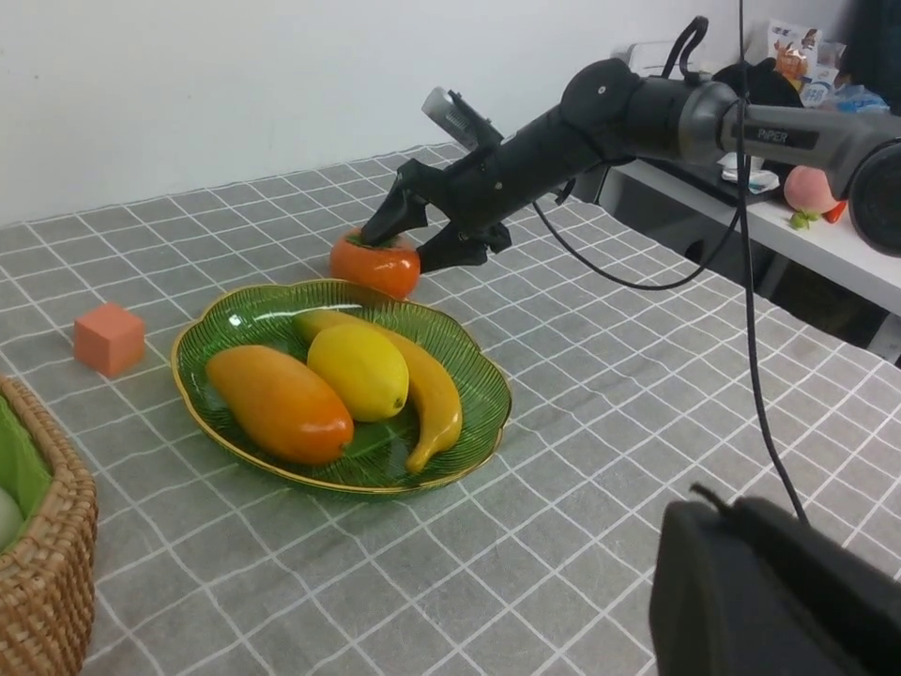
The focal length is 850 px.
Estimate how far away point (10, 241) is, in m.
0.801
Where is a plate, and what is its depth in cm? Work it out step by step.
Position in the image: (247, 317)
Edges: (178, 337), (501, 439)
Size in the image = √((501 - 178)² + (439 - 337)²) = 339 px
True size ≈ 25.9 cm
Depth = focal length · true size / size in the image = 850 · 25.9 / 339 = 64.9 cm
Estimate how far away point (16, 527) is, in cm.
41.5
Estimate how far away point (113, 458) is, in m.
0.586
